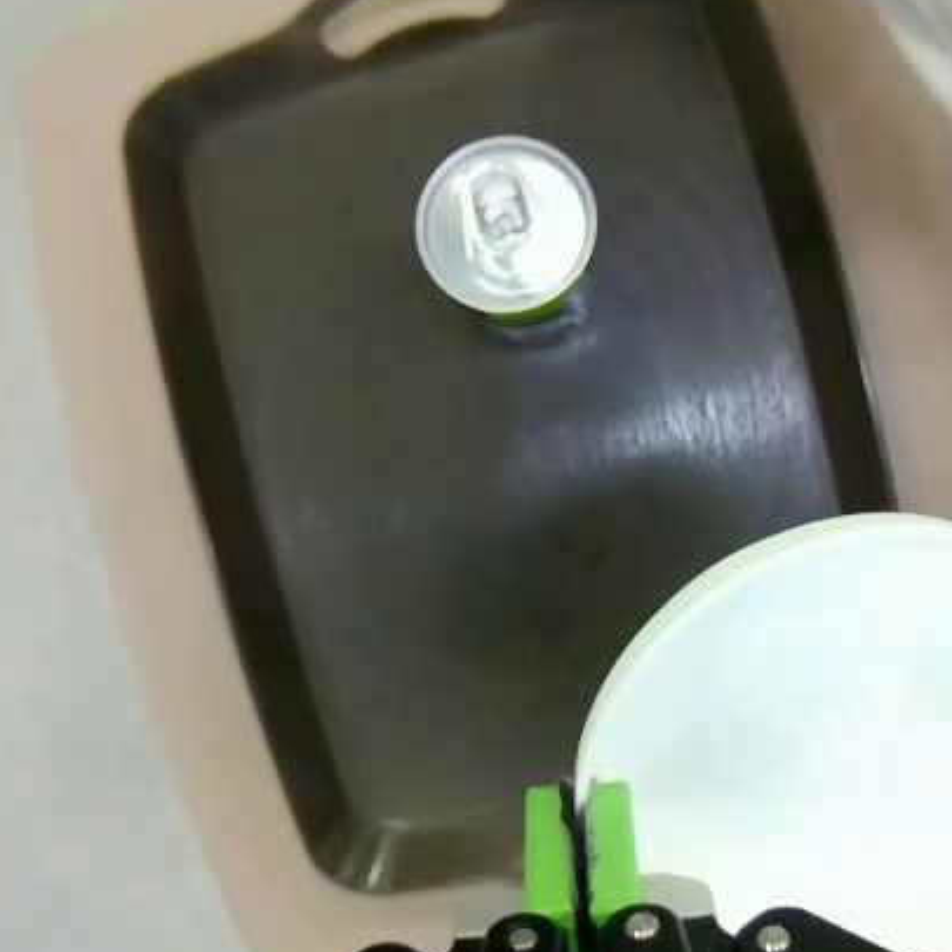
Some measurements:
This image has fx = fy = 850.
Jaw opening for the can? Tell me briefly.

Probably around 5.1 cm.

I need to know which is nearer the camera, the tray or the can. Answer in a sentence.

That would be the can.

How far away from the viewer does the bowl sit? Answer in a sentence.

It's roughly 15.0 cm from the lens.

